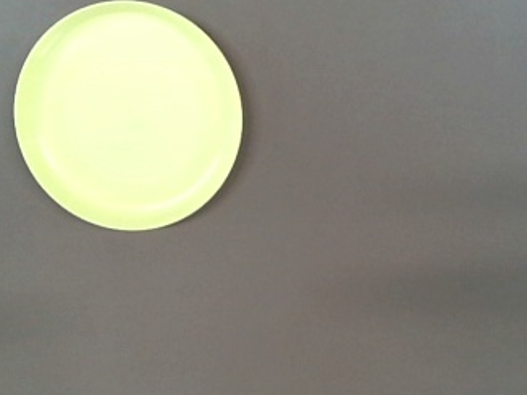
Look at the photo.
Set the gripper width for the yellow plate at (126, 104): how wide is it? A rough figure will do.
Answer: 184 mm.
depth of the yellow plate at (126, 104)
A rough figure will do.
Answer: 513 mm.
